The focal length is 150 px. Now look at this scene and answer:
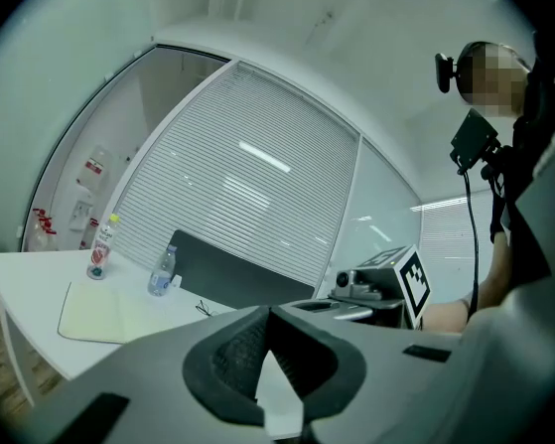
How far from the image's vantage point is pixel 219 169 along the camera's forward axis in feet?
2.50

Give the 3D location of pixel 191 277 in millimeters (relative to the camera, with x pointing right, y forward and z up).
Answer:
(-394, 595, -253)

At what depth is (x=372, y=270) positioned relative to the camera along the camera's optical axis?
0.13 meters

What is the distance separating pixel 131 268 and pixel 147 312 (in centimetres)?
31.6

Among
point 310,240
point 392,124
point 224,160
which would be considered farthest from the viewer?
point 392,124

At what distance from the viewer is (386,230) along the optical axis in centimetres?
117.6

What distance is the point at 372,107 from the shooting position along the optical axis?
142.1 centimetres

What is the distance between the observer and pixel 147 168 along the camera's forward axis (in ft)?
2.06

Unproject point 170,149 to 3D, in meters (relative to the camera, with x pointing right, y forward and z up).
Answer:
(-0.589, 0.680, 0.415)

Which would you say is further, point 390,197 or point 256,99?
point 390,197

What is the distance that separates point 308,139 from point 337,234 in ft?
2.27

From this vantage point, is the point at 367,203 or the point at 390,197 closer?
the point at 367,203

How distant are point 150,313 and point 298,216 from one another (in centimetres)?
81.5

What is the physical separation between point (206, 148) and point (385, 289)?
939mm

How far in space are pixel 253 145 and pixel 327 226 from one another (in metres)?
0.68

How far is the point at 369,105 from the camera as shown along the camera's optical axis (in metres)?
1.41

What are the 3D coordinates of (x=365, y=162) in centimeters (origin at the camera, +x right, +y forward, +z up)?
(78.5, 119.8, 53.3)

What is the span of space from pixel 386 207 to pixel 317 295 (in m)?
1.03

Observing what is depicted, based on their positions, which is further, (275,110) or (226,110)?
(275,110)

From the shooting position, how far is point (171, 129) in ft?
2.27

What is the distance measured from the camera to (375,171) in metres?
1.24

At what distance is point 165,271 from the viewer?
0.44 m

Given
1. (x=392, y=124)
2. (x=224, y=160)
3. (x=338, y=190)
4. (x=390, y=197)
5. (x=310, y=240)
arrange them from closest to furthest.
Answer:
(x=224, y=160)
(x=310, y=240)
(x=338, y=190)
(x=390, y=197)
(x=392, y=124)
